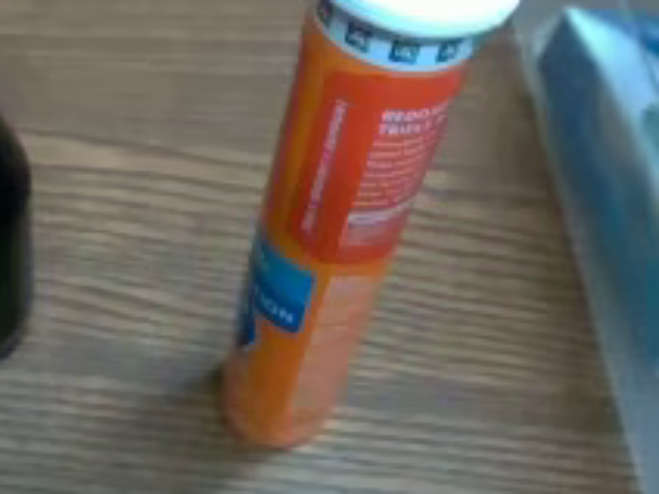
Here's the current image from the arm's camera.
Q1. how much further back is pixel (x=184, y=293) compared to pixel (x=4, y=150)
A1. About 6.5 centimeters further away.

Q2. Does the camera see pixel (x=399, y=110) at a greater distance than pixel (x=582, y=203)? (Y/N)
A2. N

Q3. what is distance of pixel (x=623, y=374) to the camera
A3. About 27.0 centimeters from the camera.

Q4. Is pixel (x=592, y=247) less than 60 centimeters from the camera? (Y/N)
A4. Y

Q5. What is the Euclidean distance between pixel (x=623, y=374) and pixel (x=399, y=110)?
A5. It comes to 14.1 centimeters.

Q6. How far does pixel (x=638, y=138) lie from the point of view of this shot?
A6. Roughly 26.8 centimeters from the viewpoint.

